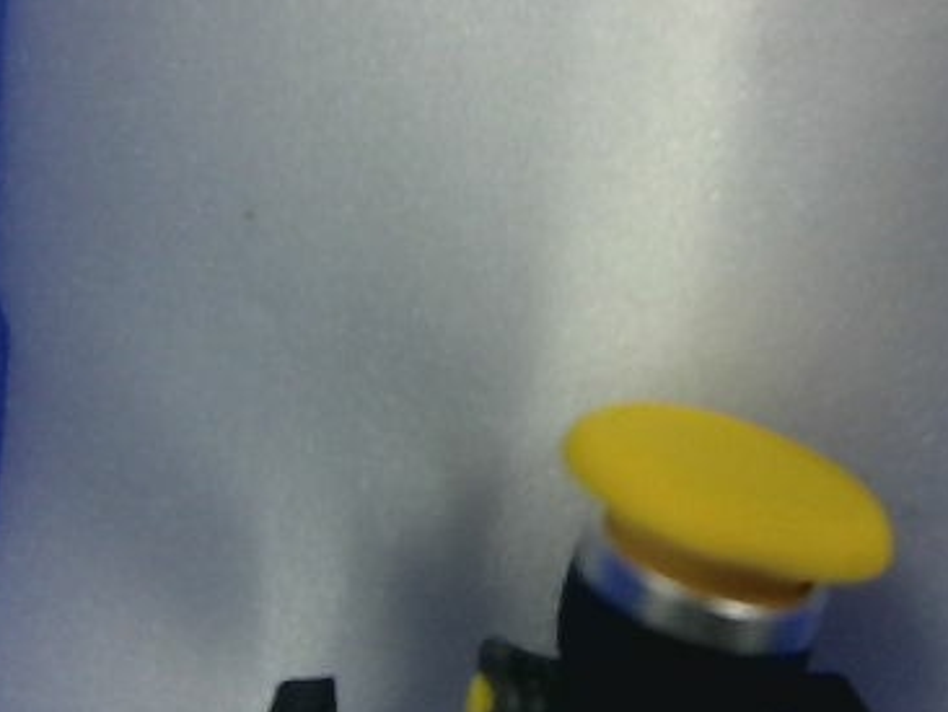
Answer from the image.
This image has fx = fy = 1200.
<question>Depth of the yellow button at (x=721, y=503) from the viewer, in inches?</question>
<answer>The camera is 5.7 in from the yellow button at (x=721, y=503).</answer>
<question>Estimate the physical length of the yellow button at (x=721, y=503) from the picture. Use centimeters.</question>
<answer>Around 4.1 cm, longest side.</answer>
